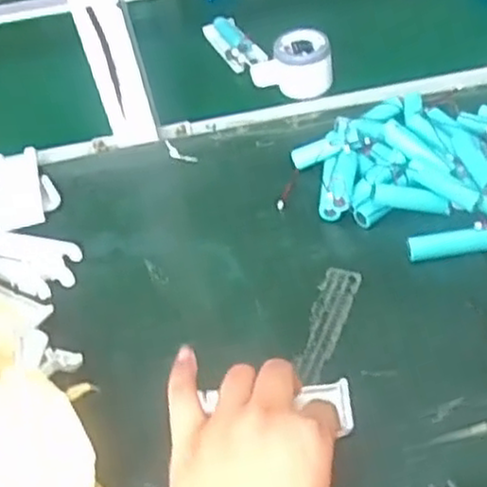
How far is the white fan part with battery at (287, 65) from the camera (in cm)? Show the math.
Opposite edges: (202, 32), (331, 50)
Real span ~ 14.5 cm
Apparent span = sqrt((331 - 202)**2 + (50 - 32)**2) = 130 px
Focal length ~ 720 px
Distance from the camera = focal length * real span / apparent span = 720 * 14.5 / 130 = 80.3 cm
